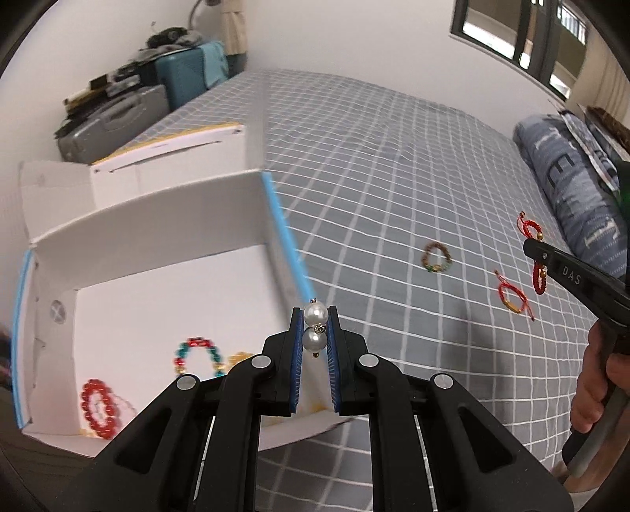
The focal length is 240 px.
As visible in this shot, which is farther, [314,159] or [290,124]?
[290,124]

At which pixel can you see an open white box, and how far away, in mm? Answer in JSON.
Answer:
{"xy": [156, 220], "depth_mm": 224}

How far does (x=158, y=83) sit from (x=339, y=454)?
3.932 ft

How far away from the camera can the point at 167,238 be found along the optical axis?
252 mm

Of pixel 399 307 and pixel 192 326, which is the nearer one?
pixel 192 326

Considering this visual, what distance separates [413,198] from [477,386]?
36.7 centimetres

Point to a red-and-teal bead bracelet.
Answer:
[198,354]

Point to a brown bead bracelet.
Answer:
[437,257]

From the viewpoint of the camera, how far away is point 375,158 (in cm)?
54.9

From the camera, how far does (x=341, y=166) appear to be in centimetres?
49.9

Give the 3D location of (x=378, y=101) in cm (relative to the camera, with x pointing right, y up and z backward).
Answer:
(26.3, 63.7, -80.4)

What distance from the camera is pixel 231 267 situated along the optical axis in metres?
0.298

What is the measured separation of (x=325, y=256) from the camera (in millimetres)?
330

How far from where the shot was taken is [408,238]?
14.71 inches

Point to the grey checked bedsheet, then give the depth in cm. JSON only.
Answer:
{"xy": [374, 164], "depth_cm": 52.5}

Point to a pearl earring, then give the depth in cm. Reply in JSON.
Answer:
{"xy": [315, 327], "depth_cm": 10.9}

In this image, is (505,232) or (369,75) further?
(369,75)

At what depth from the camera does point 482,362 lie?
0.244m

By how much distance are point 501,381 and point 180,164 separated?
637 millimetres

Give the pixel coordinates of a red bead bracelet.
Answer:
(97, 408)

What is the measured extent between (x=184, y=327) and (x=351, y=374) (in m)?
0.241

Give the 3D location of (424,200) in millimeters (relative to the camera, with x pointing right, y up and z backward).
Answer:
(231, 121, -457)

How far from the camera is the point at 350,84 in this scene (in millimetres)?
857
